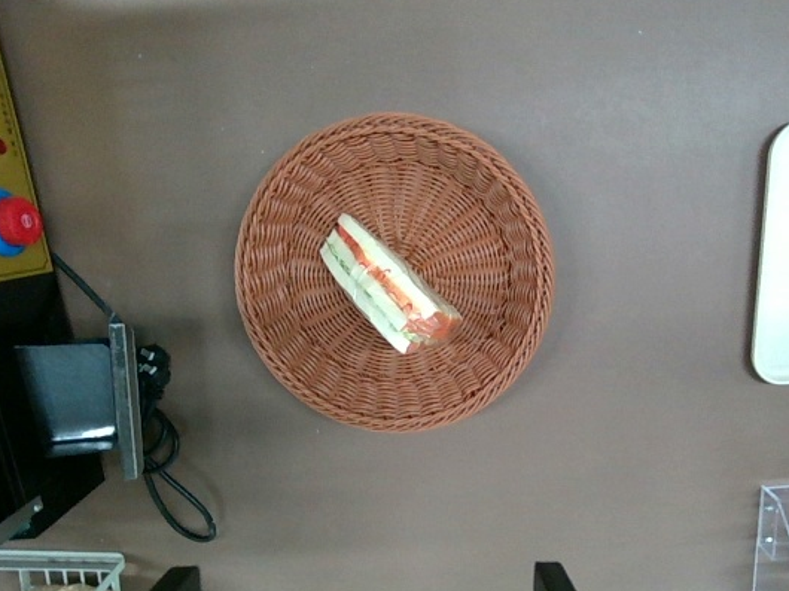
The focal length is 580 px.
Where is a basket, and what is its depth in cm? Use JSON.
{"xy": [436, 194], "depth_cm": 54.7}
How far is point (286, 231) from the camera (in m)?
0.549
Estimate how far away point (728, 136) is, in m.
0.554
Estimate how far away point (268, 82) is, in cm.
53.8
